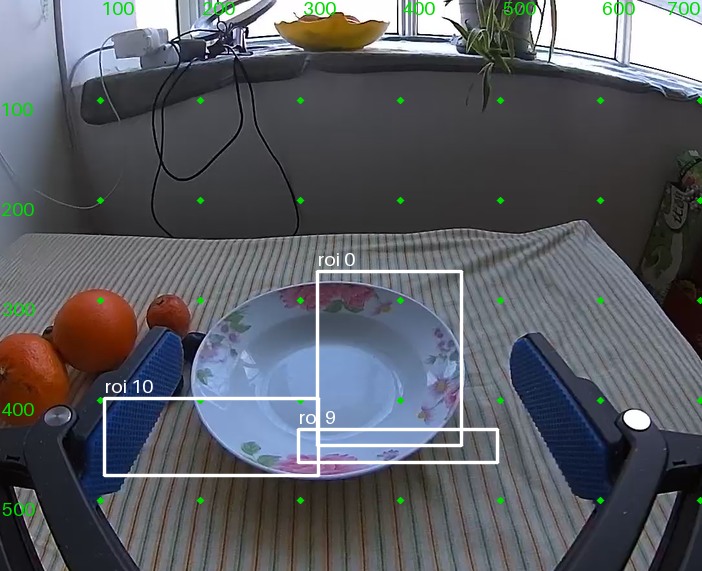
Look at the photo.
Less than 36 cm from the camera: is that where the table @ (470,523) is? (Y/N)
Y
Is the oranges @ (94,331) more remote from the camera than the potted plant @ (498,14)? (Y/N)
N
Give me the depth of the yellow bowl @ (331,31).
50.3 cm
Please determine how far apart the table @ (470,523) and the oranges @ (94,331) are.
27.8 cm
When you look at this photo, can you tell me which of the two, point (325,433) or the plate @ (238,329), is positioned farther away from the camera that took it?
The plate @ (238,329)
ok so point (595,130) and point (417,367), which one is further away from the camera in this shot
Point (595,130)
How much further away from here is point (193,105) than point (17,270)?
15.6 cm
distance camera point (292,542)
18.4 cm
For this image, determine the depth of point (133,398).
8.1 cm
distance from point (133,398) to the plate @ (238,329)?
21.3 cm
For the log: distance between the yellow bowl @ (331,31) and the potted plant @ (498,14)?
25.1 cm
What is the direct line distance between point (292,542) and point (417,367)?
14.5 cm
